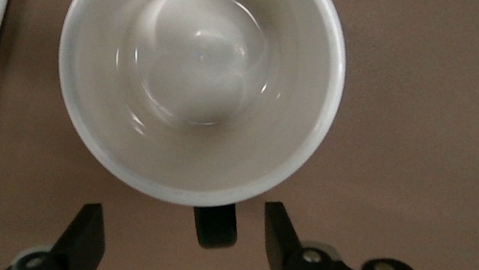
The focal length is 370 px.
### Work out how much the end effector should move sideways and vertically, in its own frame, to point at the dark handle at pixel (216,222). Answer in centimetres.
Go 1.5 cm right and 2.2 cm down.

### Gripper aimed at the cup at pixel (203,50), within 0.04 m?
no

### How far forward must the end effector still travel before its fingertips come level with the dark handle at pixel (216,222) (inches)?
Something like 1.4 in.

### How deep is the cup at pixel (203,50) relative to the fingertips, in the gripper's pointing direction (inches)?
Approx. 1.9 in.

